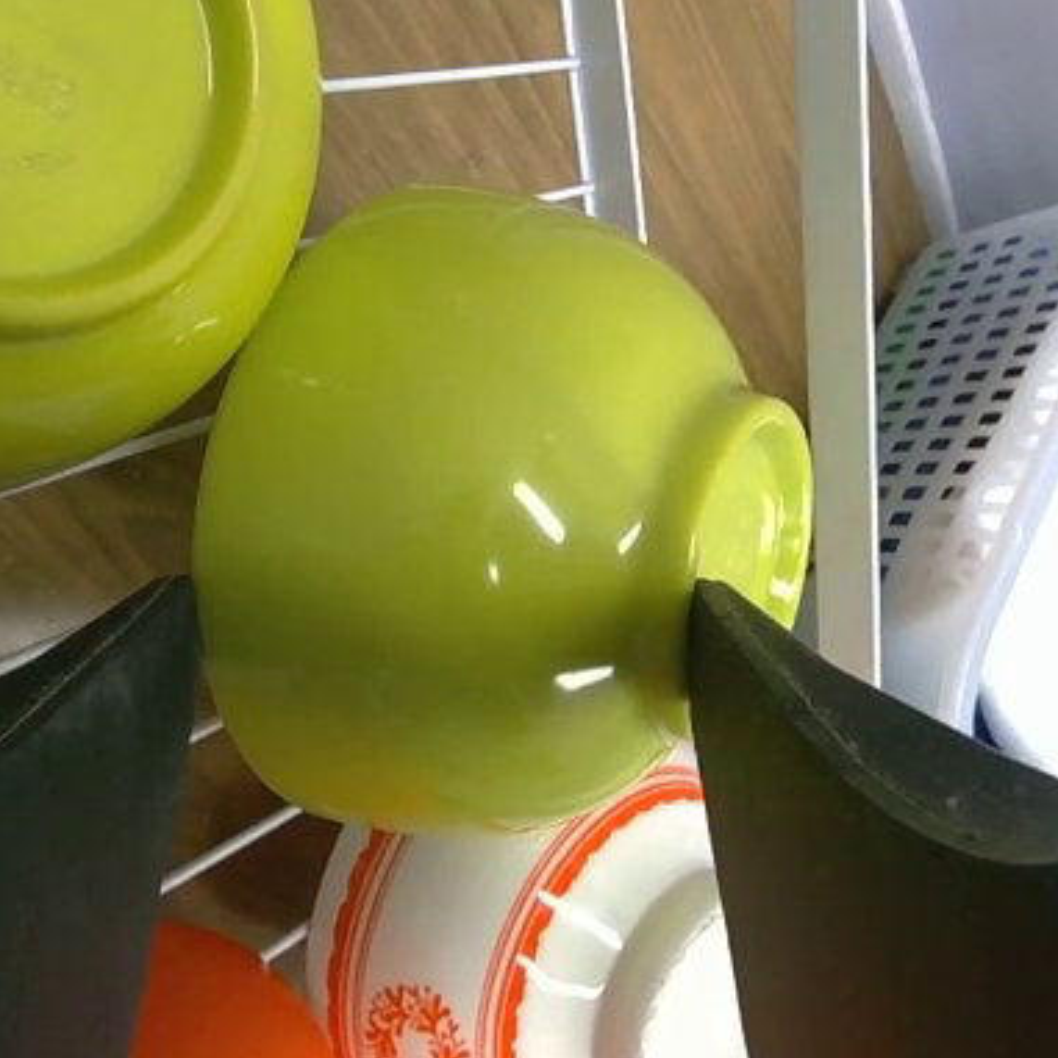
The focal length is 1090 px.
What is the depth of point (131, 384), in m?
0.132
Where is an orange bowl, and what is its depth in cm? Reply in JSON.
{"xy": [226, 1051], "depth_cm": 17.2}
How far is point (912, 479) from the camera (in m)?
0.349
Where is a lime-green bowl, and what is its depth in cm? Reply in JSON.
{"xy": [492, 434], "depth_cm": 13.9}
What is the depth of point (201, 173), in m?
0.127
